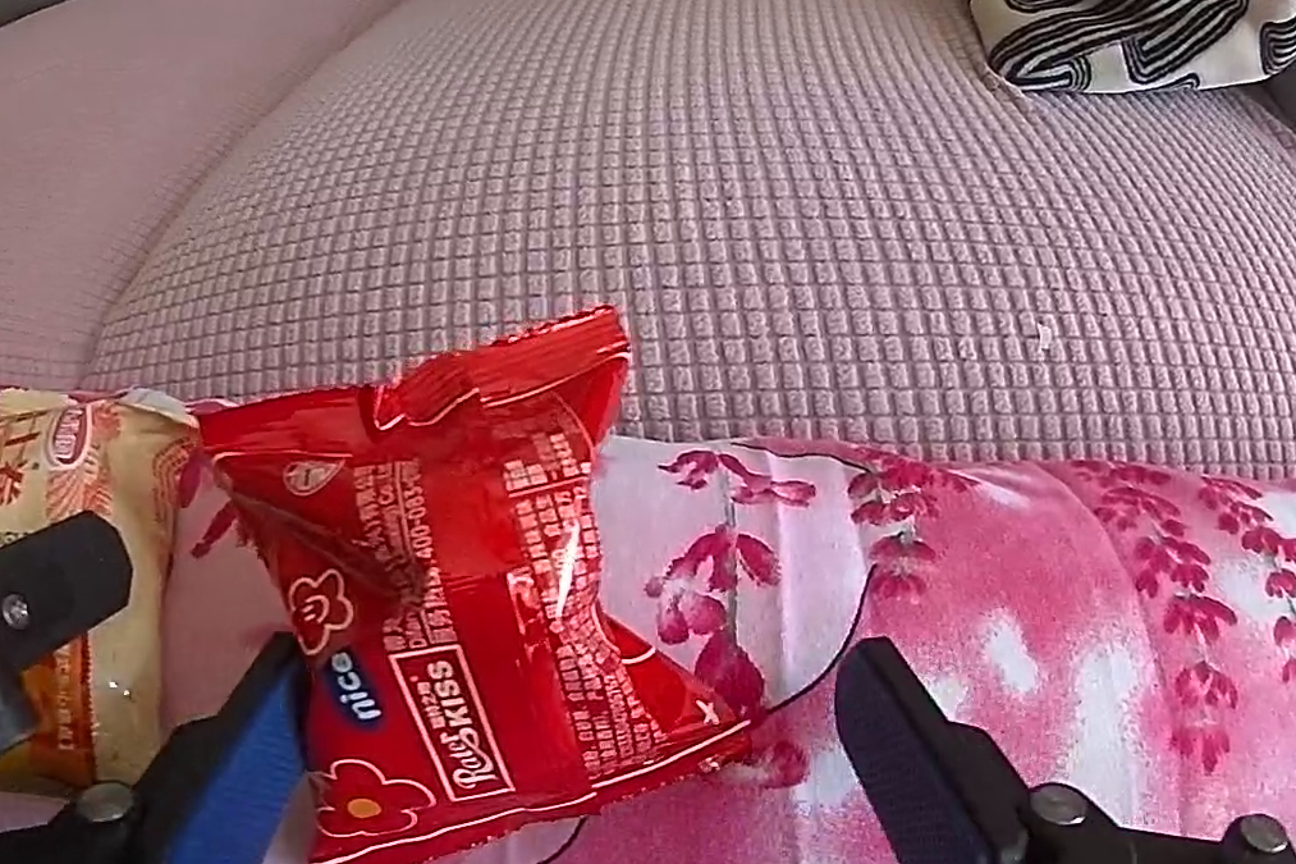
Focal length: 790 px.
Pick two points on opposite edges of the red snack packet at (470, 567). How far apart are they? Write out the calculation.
Real size ≈ 7.0 cm
Opposite edges: (419, 366), (536, 819)
Size in pixels = sqrt((536 - 419)^2 + (819 - 366)^2) = 468 px
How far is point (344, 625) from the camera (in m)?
0.100
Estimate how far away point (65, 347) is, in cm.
27.6
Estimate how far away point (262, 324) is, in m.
0.228
